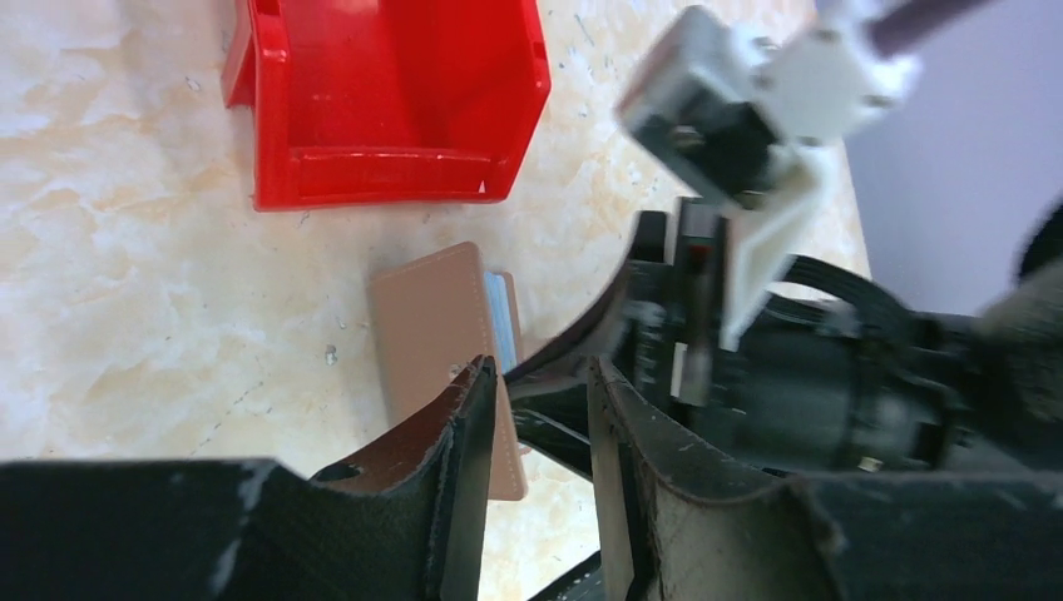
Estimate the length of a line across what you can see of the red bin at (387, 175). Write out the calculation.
Real size: about 13.9 cm
Opposite edges: (226, 105), (544, 105)
Size in the image = 544 - 226 = 318 px
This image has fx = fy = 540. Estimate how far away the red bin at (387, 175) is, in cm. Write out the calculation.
Depth = focal length * real size / size in the image = 540 * 13.9 / 318 = 23.6 cm
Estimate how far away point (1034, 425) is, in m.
0.112
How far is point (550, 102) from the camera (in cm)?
34.7
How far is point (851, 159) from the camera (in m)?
0.644
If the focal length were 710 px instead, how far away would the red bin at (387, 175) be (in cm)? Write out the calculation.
Depth = focal length * real size / size in the image = 710 * 13.9 / 318 = 31.0 cm
